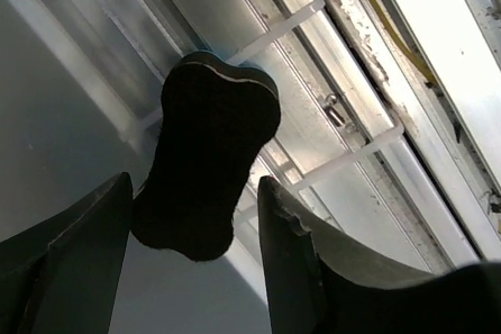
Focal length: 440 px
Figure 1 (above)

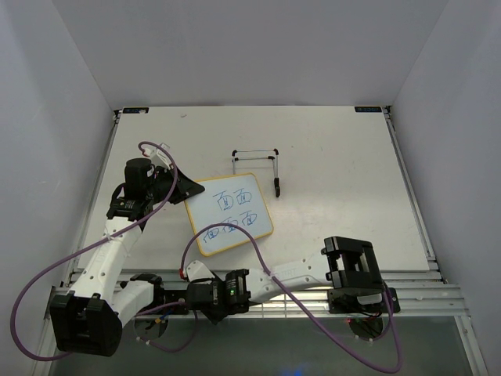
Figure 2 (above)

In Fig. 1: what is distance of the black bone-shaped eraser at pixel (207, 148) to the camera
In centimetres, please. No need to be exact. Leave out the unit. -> 14
